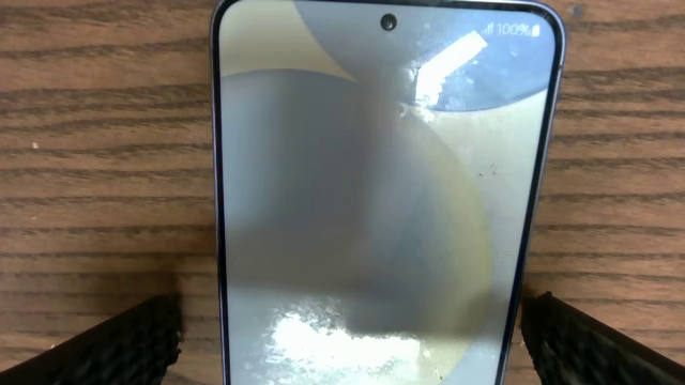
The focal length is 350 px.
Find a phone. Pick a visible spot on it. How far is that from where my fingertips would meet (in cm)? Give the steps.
Where the fingertips would meet: pixel (339, 316), depth ≈ 9.5 cm
Phone: pixel (383, 101), depth ≈ 7.5 cm
Forward = object depth - fingertip depth = 7.5 - 9.5 = -2.0 cm
Right of the fingertips ≈ 1.0 cm
Down from the fingertips ≈ -5.4 cm
Straight-line distance = √(forward² + right² + down²) = √((-2.0)² + 1.0² + (-5.4)²) = 5.8 cm
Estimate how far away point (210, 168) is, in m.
0.088
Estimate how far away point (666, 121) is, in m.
0.086
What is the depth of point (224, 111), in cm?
7.7
